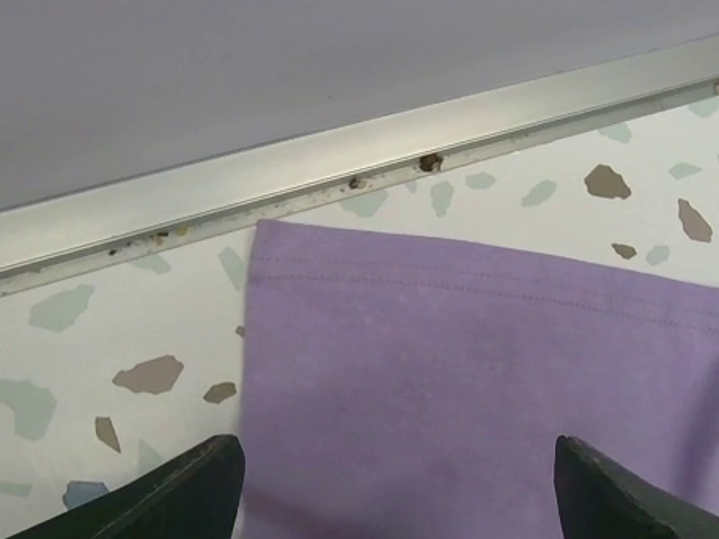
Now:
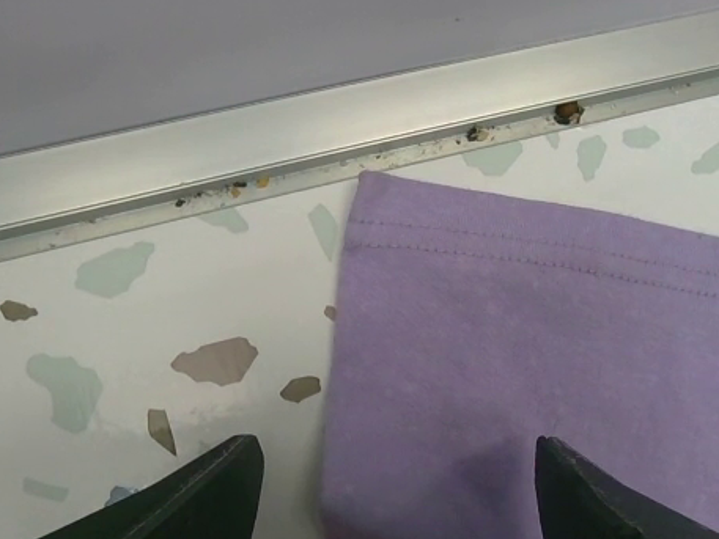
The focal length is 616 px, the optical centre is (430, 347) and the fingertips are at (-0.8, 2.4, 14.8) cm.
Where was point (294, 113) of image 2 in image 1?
[203, 176]
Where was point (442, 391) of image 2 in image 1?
[332, 386]
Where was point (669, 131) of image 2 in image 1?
[502, 174]
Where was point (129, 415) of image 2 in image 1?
[80, 423]
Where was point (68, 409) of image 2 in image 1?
[28, 422]
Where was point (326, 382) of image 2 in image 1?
[240, 386]
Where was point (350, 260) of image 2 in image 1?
[254, 289]
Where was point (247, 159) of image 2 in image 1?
[166, 214]
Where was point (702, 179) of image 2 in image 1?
[530, 210]
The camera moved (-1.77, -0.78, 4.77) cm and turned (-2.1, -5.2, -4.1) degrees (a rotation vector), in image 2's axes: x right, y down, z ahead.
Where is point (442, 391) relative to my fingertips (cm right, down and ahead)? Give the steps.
Same point in image 1: (332, 386)
Lens distortion: small
Without the rotation = (332, 386) rotated by (2.1, 5.2, 4.1) degrees = (387, 358)
Disparity in x = 387 − 442 = -55 px
Pixels from centre = 387 − 430 = -43 px
Depth = (focal length × move right − pixels from centre × move ahead) / disparity = (616 × (-1.77) − (-43) × 4.77) / (-55) = (-1090.32 − (-205.11)) / (-55) = -885.21 / (-55) = 16.1 cm
Right of the camera = (x − centre x) × depth / focal length = (442 − 430) × 16.1 / 616 = 0.3 cm
Down from the camera = (y − centre y) × depth / focal length = (391 − 347) × 16.1 / 616 = 1.2 cm
Offset = (right, down, depth) − fingertips = (0.3, 1.2, 16.1) − (-0.8, 2.4, 14.8) = (1.1, -1.2, 1.3) cm
Between the fingers? no
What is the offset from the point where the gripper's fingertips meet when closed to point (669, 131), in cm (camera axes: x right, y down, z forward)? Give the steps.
Same point in image 1: (502, 174)
Lens distortion: small
Without the rotation = (502, 174) rotated by (2.1, 5.2, 4.1) degrees = (574, 154)
Disparity in x = 574 − 669 = -95 px
Pixels from centre = 574 − 430 = 144 px
Depth = (focal length × move right − pixels from centre × move ahead) / disparity = (616 × (-1.77) − 144 × 4.77) / (-95) = (-1090.32 − 686.88) / (-95) = -1777.2 / (-95) = 18.7 cm
Right of the camera = (x − centre x) × depth / focal length = (669 − 430) × 18.7 / 616 = 7.3 cm
Down from the camera = (y − centre y) × depth / focal length = (131 − 347) × 18.7 / 616 = -6.6 cm
Offset = (right, down, depth) − fingertips = (7.3, -6.6, 18.7) − (-0.8, 2.4, 14.8) = (8.1, -9.0, 3.9) cm
Between the fingers? no
